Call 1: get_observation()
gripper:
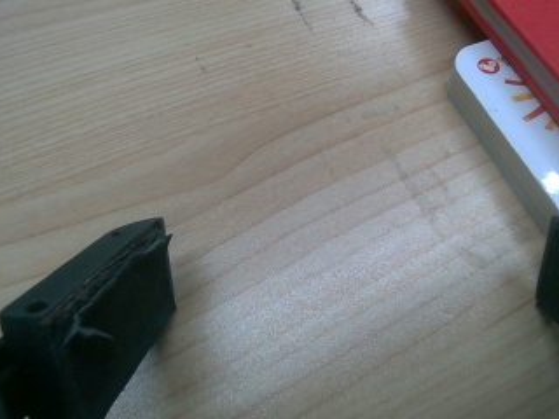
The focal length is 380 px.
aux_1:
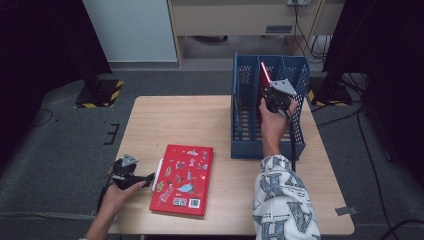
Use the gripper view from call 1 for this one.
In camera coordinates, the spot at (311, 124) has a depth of 121 mm.
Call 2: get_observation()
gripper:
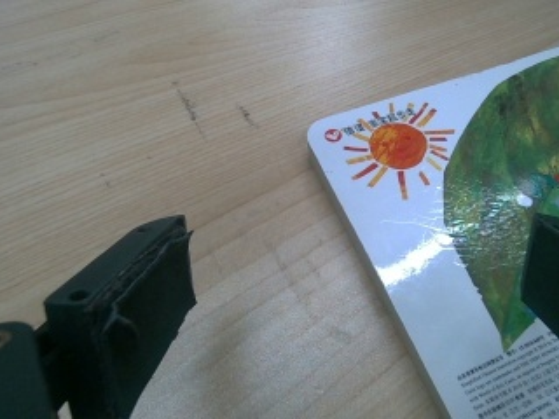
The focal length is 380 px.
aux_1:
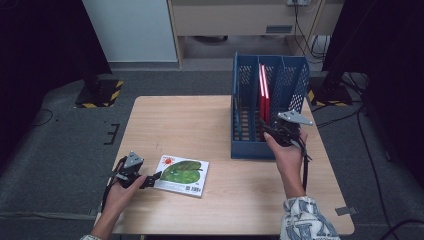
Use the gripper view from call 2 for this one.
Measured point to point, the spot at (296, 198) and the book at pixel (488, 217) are 69 mm apart.
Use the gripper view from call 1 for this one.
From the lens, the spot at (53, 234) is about 112 mm away.
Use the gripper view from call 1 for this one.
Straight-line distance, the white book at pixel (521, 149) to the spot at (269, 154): 71 mm.
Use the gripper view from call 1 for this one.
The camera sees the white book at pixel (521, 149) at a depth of 97 mm.
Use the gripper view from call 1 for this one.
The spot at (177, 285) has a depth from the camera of 102 mm.
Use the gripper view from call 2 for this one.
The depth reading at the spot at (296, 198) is 147 mm.
